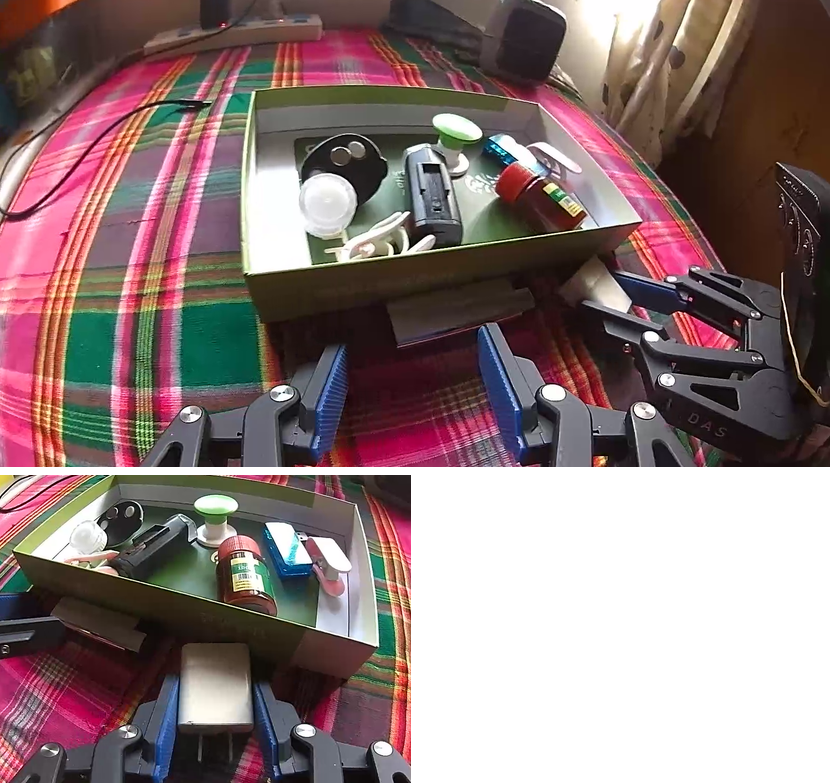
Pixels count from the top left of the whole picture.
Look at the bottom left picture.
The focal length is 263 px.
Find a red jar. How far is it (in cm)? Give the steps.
Position in the image: (245, 576)
Opposite edges: (217, 586), (267, 572)
Size in pixels = sqrt((267 - 217)^2 + (586 - 572)^2) = 52 px
Physical size: about 2.8 cm
Depth = focal length * physical size / size in pixels = 263 * 2.8 / 52 = 14.2 cm
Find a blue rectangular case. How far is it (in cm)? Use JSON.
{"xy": [287, 547], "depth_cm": 17.3}
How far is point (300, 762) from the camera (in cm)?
6.7
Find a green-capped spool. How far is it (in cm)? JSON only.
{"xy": [215, 515], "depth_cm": 17.6}
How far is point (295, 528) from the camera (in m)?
0.215
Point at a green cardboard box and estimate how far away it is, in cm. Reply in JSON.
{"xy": [172, 609], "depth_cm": 13.0}
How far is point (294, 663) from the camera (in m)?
0.133
